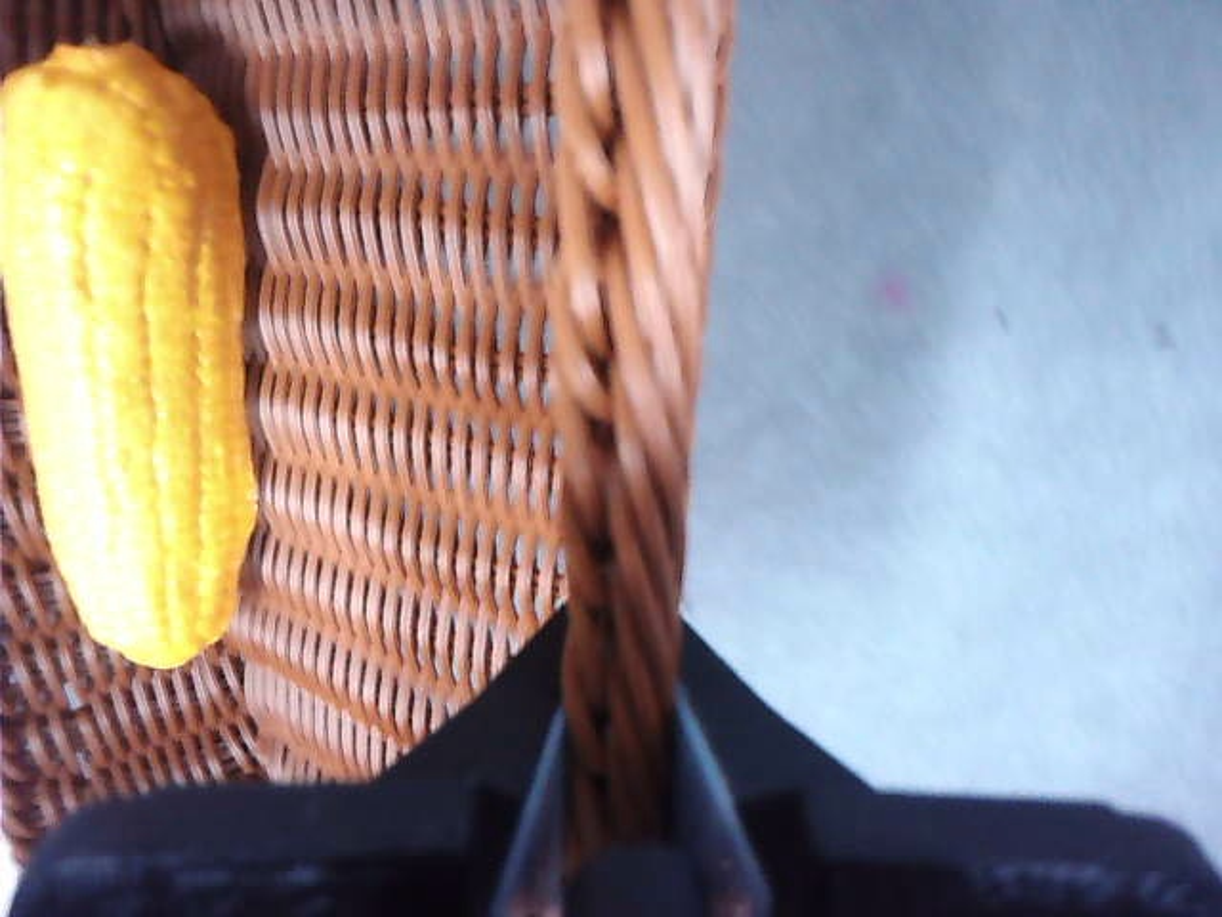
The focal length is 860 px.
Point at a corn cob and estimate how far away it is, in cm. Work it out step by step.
Location: (132, 344)
Endpoints: (111, 46), (143, 666)
Size in pixels = sqrt((143 - 111)^2 + (666 - 46)^2) = 621 px
Real size: about 13.8 cm
Distance from the camera = focal length * real size / size in pixels = 860 * 13.8 / 621 = 19.1 cm
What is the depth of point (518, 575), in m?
0.18
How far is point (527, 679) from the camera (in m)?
0.10
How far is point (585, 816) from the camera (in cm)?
9.6
